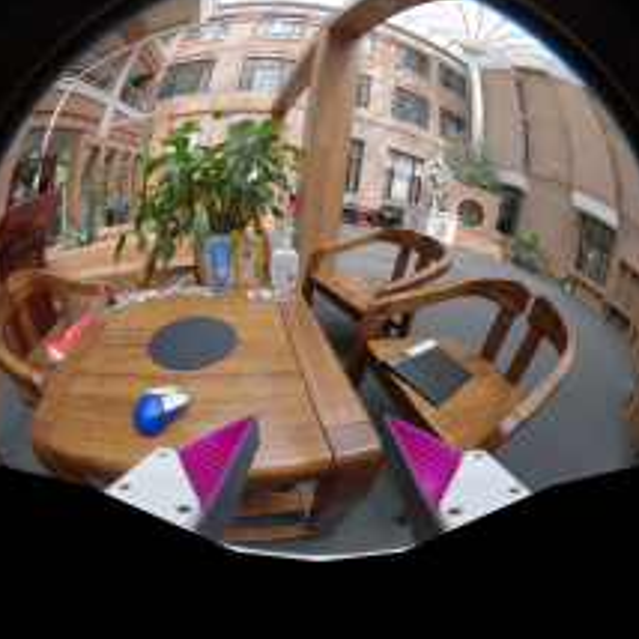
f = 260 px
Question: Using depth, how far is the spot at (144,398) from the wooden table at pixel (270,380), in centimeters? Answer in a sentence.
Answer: Measured in 3D, the distance from the spot at (144,398) to the wooden table at pixel (270,380) is 22.9 centimetres.

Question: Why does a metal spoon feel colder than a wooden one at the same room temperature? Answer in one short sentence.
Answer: Metal conducts heat away from your hand faster than wood does.

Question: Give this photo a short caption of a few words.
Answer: Wooden table and chairs in an atrium

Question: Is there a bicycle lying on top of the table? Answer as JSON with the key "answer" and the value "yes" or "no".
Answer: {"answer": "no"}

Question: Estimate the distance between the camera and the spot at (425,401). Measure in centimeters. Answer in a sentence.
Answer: Measured from the camera, the spot at (425,401) is 67.6 centimetres away.

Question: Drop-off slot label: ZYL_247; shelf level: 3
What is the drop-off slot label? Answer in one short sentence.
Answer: The drop-off slot label is ZYL_247.

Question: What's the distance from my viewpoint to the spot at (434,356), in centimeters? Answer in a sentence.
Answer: Seen from the camera, the spot at (434,356) lies at a depth of 86.6 centimetres.

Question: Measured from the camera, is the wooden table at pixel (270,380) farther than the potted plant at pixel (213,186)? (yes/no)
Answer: No.

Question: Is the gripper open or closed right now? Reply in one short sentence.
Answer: The gripper is open.

